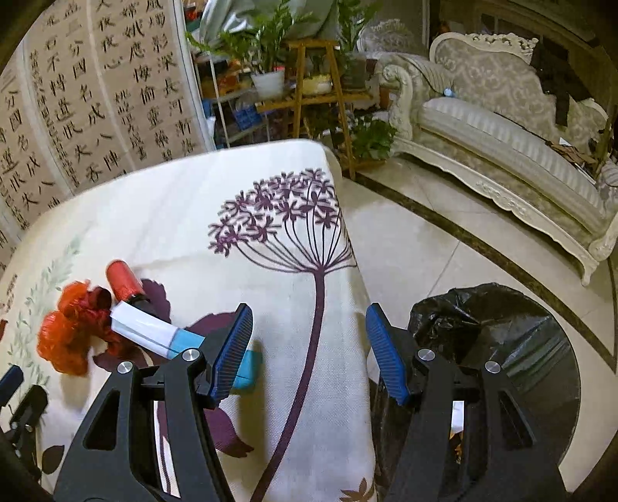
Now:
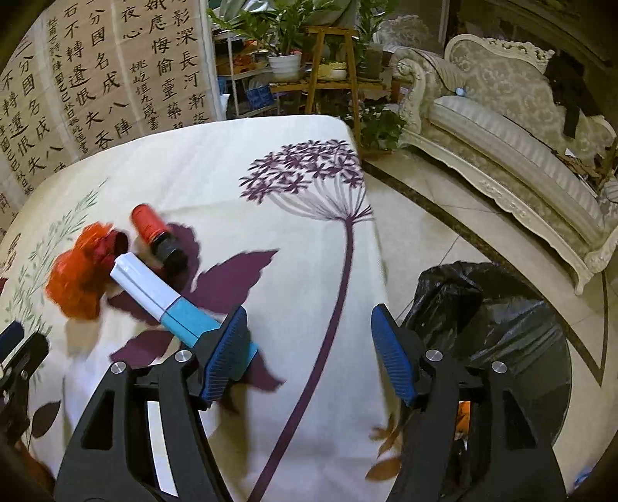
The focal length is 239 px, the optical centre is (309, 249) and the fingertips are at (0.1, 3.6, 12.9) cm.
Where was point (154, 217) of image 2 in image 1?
[127, 275]
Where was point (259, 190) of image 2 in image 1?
[227, 239]
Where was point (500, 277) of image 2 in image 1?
[501, 297]
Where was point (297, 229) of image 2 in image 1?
[266, 286]
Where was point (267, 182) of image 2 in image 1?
[235, 230]
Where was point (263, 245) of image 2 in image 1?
[230, 305]
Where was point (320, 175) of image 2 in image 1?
[291, 217]
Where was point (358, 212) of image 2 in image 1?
[331, 259]
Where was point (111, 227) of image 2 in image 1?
[89, 285]
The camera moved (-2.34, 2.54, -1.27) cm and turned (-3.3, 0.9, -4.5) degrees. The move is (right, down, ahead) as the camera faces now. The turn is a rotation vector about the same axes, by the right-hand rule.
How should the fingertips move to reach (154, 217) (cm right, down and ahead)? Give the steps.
In image 1: (127, 275)
Lens distortion: too large to triangulate
Depth by eye ~ 14.7 cm
Right of the camera ~ -11.4 cm
Down from the camera ~ -2.3 cm
Offset = (right, down, depth) - fingertips = (-11.4, -2.3, 14.7) - (0.1, 3.6, 12.9) = (-11.5, -5.9, 1.8) cm
Between the fingers? no
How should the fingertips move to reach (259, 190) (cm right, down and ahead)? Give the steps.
In image 1: (227, 239)
Lens distortion: small
Corrected for the turn = (227, 239) rotated by (3.3, -0.9, 4.5) degrees = (224, 218)
Parallax in x = 224 - 259 = -35 px
Pixels from centre = 224 - 309 = -85 px
Depth = (focal length * move right - pixels from centre * move ahead) / parallax = (239 * (-2.34) - (-85) * (-1.27)) / (-35) = (-559.26 - 107.95) / (-35) = -667.21 / (-35) = 19.1 cm
Right of the camera ~ -4.2 cm
Down from the camera ~ -4.9 cm
Offset = (right, down, depth) - fingertips = (-4.2, -4.9, 19.1) - (0.1, 3.6, 12.9) = (-4.3, -8.5, 6.2) cm
Between the fingers? no
